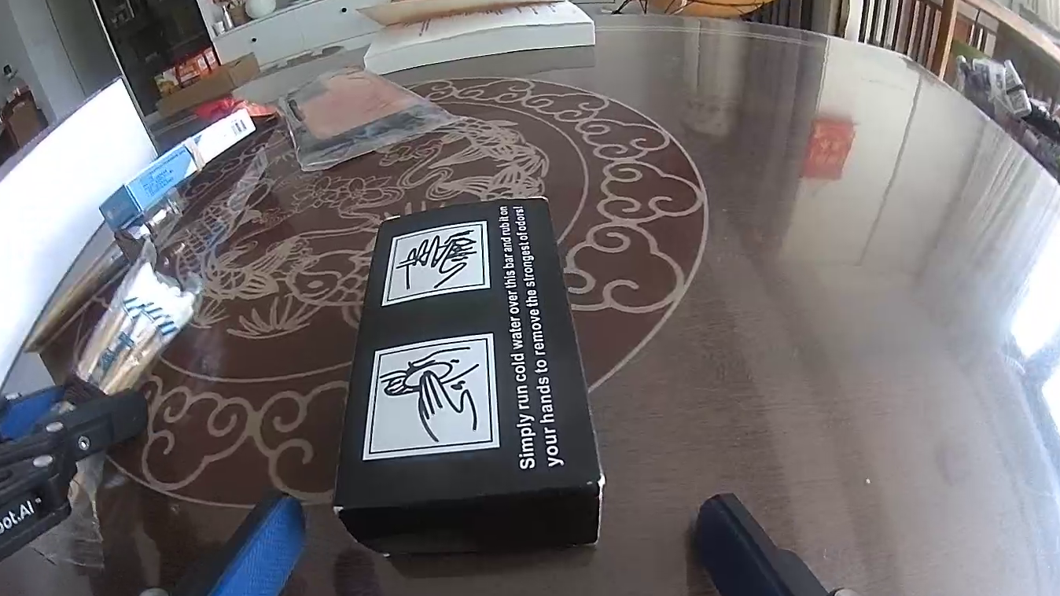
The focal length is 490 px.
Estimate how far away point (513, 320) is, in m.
0.128
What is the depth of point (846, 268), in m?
0.169
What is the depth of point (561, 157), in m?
0.240
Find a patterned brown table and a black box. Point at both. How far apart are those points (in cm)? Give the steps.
Patterned brown table: at (843, 292), depth ≈ 16.1 cm
Black box: at (473, 370), depth ≈ 11.8 cm
Difference across the image ≈ 15.2 cm
Depth difference = 16.1 - 11.8 = 4.3 cm
Straight-line distance = √(difference across the image² + depth difference²) = √(15.2² + 4.3²) = 15.8 cm
